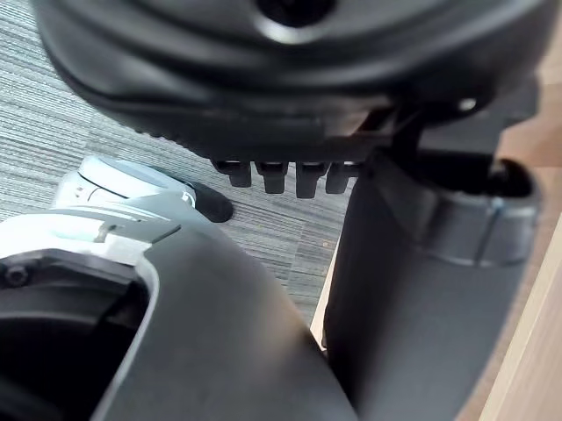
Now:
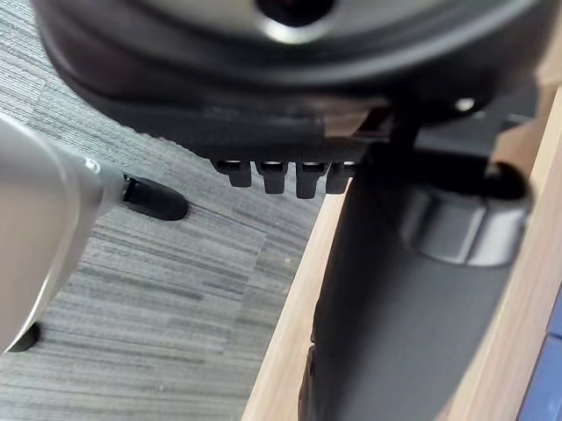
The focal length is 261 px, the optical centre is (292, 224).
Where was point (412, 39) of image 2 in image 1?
on the gripper
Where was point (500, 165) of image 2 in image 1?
on the gripper
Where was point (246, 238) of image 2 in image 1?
[287, 228]
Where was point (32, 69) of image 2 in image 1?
hidden
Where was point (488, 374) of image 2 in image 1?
[528, 351]
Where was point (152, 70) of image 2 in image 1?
on the gripper
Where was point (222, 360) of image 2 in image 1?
hidden
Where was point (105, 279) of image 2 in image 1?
hidden
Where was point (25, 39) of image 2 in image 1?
hidden
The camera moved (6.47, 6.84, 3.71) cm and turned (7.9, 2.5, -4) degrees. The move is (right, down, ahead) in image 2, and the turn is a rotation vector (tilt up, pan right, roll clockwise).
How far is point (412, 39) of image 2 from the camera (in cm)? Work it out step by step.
Match in image 1: it moves with the camera, so can't triangulate
Estimated depth ≈ 3.6 cm
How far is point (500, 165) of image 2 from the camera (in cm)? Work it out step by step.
Match in image 1: it moves with the camera, so can't triangulate
Estimated depth ≈ 4.8 cm
